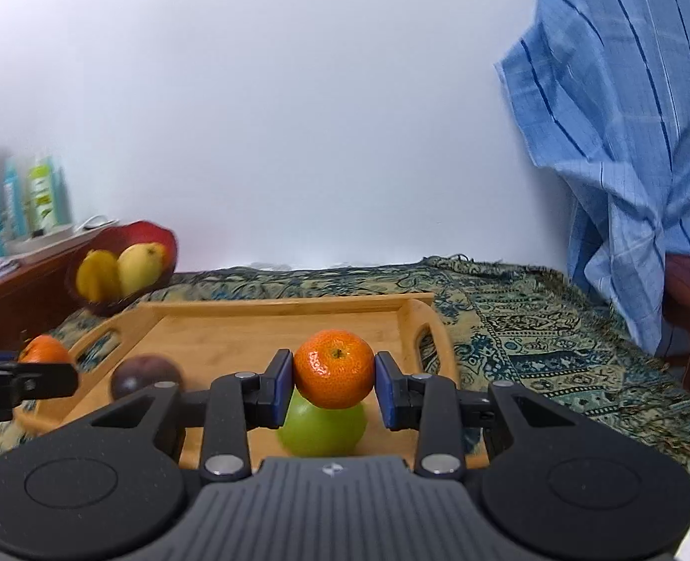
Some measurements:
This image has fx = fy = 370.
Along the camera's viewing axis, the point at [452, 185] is 26.8 inches out.
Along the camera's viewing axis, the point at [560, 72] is 21.2 inches out.
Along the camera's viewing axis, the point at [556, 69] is 21.3 inches out.
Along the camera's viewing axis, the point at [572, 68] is 19.8 inches out.
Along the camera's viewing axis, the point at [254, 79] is 25.4 inches out.
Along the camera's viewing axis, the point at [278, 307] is 17.1 inches out.
